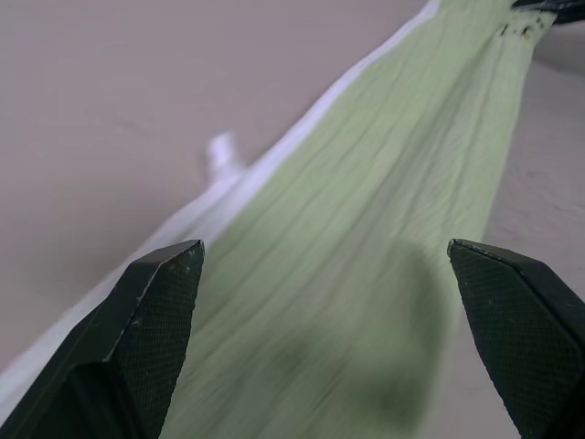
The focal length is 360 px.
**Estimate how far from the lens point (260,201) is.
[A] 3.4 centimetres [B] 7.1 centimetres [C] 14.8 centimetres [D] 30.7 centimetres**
C

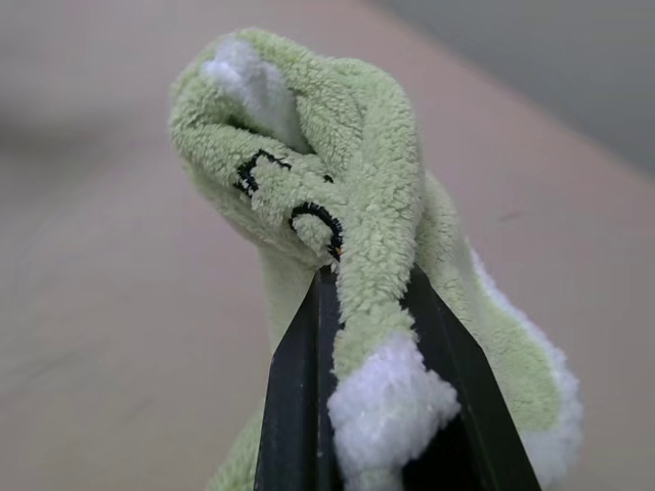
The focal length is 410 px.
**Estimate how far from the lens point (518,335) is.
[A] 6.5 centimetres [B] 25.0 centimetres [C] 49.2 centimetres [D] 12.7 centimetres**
D

